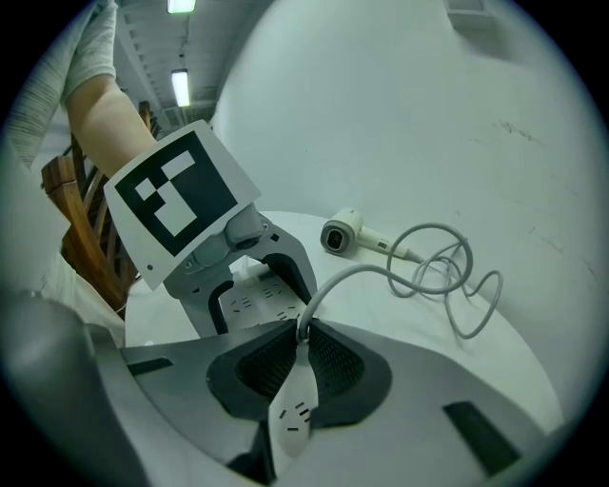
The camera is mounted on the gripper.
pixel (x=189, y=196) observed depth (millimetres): 80
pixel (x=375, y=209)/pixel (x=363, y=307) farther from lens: pixel (x=375, y=209)
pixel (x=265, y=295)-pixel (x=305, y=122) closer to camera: pixel (x=265, y=295)
